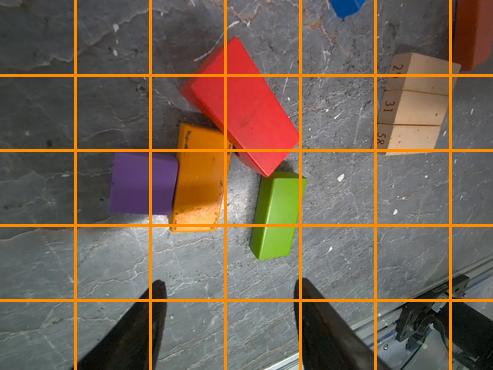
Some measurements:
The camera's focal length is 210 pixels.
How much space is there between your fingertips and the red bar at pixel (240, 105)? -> 3.2in
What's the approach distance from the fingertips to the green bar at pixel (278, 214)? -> 2.3in
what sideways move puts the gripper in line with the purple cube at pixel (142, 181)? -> left: 1.7in
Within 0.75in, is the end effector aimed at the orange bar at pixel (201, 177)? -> no
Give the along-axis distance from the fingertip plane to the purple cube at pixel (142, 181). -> 1.2in
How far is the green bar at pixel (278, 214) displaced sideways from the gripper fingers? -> right: 1.4in
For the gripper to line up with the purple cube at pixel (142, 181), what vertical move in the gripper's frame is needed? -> up: 1.5in
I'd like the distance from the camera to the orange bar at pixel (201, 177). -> 4.6in
